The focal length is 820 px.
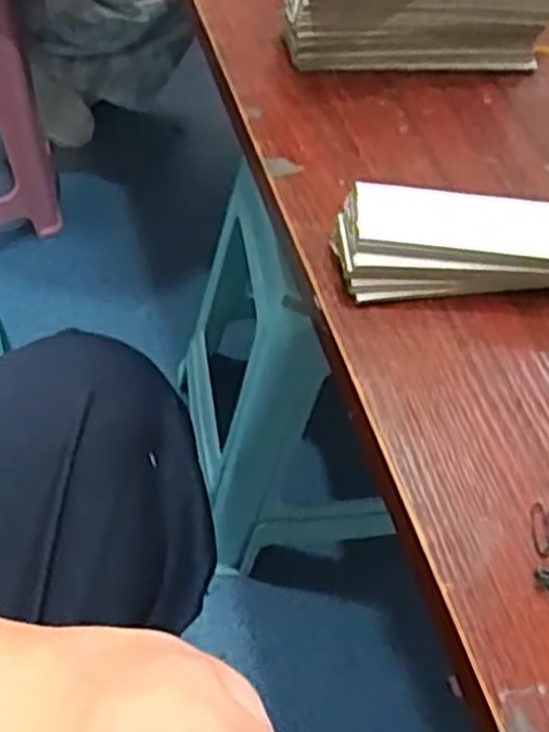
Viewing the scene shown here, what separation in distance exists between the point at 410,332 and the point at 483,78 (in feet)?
0.59

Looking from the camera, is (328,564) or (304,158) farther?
(328,564)

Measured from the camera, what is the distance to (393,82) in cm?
41.3

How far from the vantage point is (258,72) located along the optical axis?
0.40 metres

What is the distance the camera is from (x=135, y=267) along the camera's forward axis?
1337mm

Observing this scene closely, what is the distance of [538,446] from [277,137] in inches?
6.98

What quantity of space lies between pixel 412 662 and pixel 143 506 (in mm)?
657

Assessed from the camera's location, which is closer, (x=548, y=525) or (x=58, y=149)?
(x=548, y=525)

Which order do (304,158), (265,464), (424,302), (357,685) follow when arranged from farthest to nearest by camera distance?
(357,685), (265,464), (304,158), (424,302)

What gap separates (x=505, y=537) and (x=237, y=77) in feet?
0.83

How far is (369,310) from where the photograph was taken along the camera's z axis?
1.048ft

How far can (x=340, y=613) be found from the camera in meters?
1.00

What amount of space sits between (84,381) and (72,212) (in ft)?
3.38

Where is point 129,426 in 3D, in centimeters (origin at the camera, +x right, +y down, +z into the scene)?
(-7.3, 3.1, 40.7)

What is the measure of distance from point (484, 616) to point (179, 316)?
1.06 m

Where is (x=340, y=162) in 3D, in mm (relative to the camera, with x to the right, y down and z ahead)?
(29, -92, 373)

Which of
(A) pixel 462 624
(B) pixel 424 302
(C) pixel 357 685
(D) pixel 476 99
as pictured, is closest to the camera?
(A) pixel 462 624

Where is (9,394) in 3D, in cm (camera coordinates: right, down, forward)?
(-13.4, 1.4, 40.5)

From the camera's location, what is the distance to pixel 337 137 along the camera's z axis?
1.255ft

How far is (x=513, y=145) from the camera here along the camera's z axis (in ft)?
1.30

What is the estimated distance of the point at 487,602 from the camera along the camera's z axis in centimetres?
25.3

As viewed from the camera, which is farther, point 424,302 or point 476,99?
point 476,99

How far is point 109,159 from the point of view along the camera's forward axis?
4.362 ft
